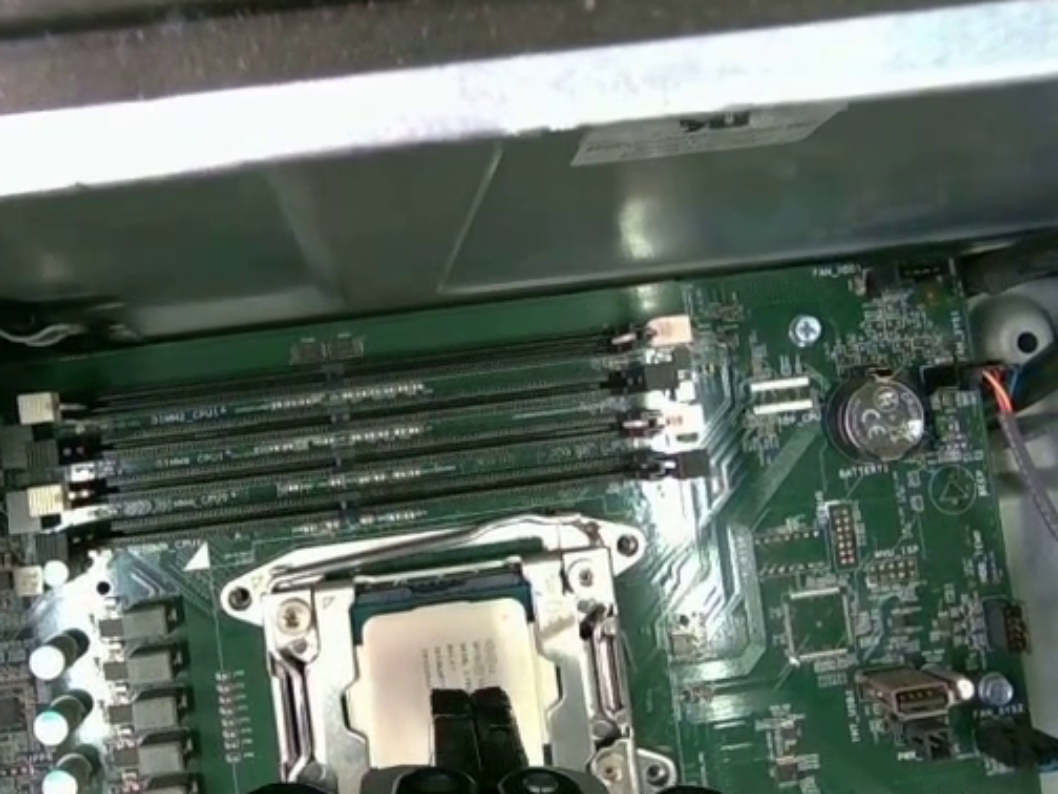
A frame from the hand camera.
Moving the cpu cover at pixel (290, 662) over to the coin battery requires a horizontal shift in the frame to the right.
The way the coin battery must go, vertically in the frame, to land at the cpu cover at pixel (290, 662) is down.
